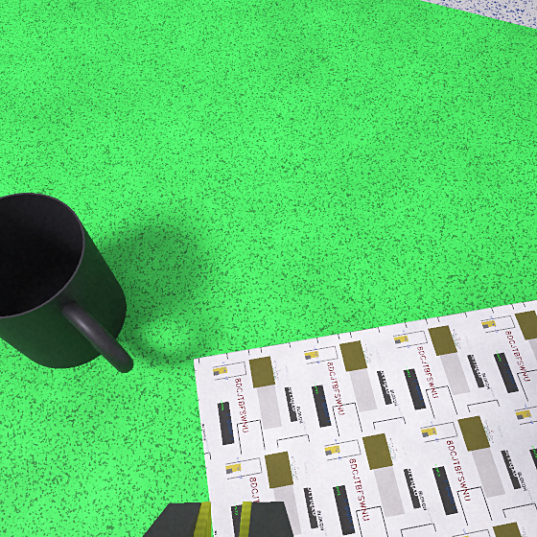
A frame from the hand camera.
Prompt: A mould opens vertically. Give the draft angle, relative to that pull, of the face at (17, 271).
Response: 0 degrees

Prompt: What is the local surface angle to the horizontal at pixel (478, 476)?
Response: 0 degrees

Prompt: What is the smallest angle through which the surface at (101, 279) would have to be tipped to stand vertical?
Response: 0 degrees

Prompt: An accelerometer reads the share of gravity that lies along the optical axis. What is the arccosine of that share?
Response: 27 degrees

